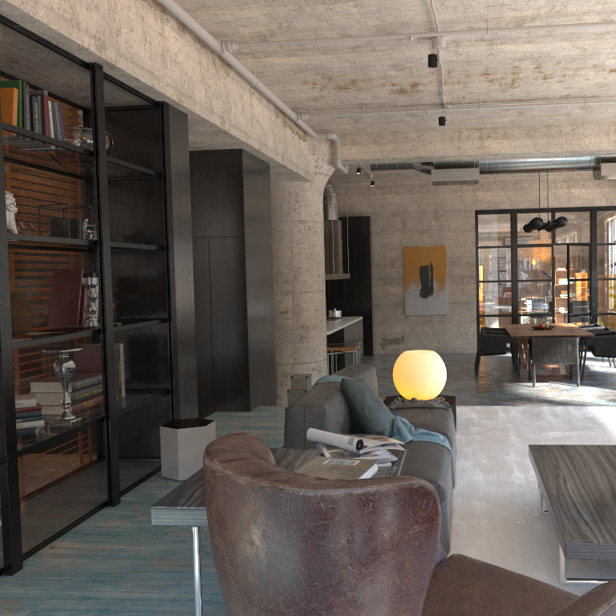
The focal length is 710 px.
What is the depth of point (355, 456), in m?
2.946
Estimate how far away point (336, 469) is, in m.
2.498
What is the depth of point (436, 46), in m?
5.641
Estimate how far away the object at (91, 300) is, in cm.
431.4
